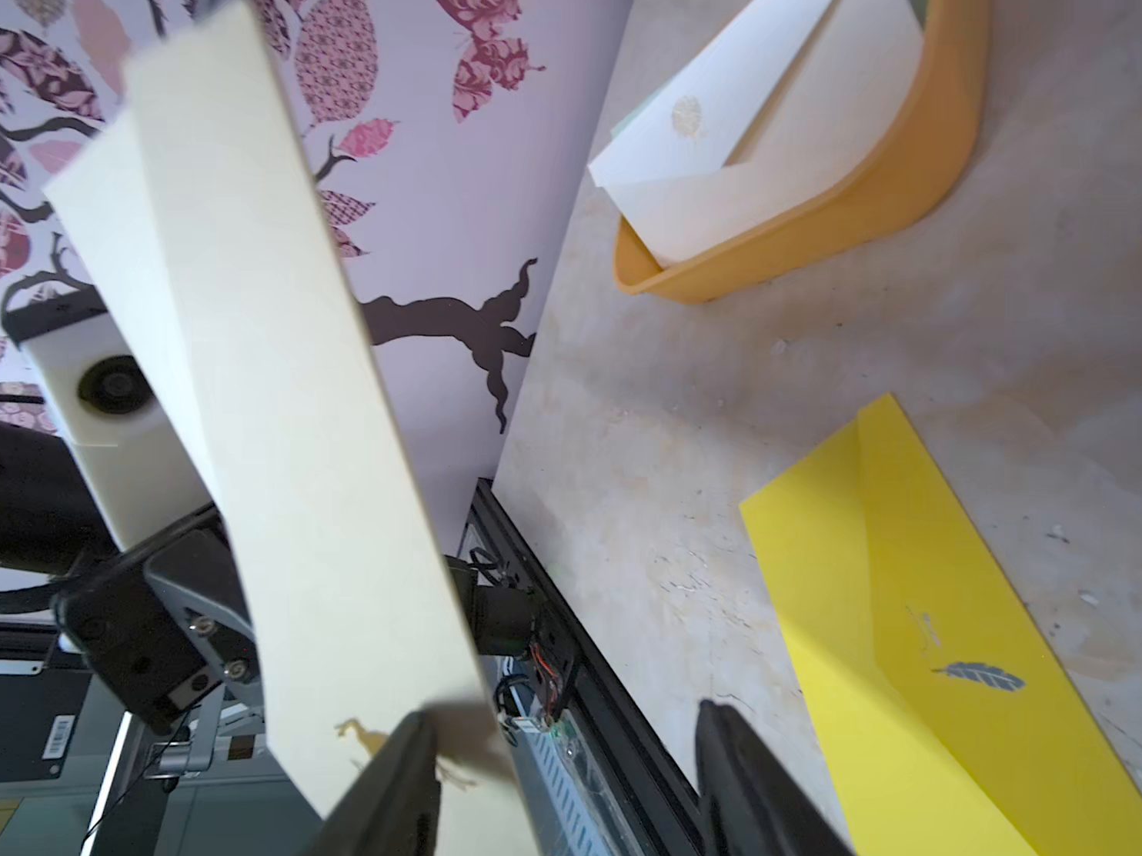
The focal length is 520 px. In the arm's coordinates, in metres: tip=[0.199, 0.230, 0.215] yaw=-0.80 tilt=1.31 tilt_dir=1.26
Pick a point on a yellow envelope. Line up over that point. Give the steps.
Yellow envelope: at (998, 812)
Going straight down, the gripper lands at: (571, 735)
Error right in the picture: about -0.031 m, after correcting for the viewing angle (in raw pixels, the point is right of the landing spot)
Error up in the picture: about -0.015 m
Picture right, in the arm's axes = (cos(yaw), sin(yaw)) = (cos(-0.80), sin(-0.80)) = (0.697, -0.717)
Picture up, in the arm's axes = (-sin(yaw), cos(yaw)) = (0.717, 0.697)
Move = error right * picture right + error up * picture up = -0.031 * (0.697, -0.717) + (-0.015) * (0.717, 0.697) = (-0.032, 0.012) m
Goal = tip + move = (0.199, 0.230) + (-0.032, 0.012) = (0.167, 0.242) m
Distance to move = sqrt((-0.032)^2 + 0.012^2) = 0.034 m
Lined up already (within 0.02 m)? 0.034 >= 0.02, so no
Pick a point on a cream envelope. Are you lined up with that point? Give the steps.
Cream envelope: at (778, 110)
Going straight down, the gripper lands at: (571, 735)
Error right in the picture: about 0.018 m
Error up in the picture: about 0.283 m
Picture right, in the arm's axes = (cos(yaw), sin(yaw)) = (cos(-0.80), sin(-0.80)) = (0.697, -0.717)
Picture up, in the arm's axes = (-sin(yaw), cos(yaw)) = (0.717, 0.697)
Move = error right * picture right + error up * picture up = 0.018 * (0.697, -0.717) + 0.283 * (0.717, 0.697) = (0.215, 0.184) m
Goal = tip + move = (0.199, 0.230) + (0.215, 0.184) = (0.414, 0.414) m
Distance to move = sqrt(0.215^2 + 0.184^2) = 0.283 m
Lined up (within 0.02 m)? 0.283 >= 0.02, so no
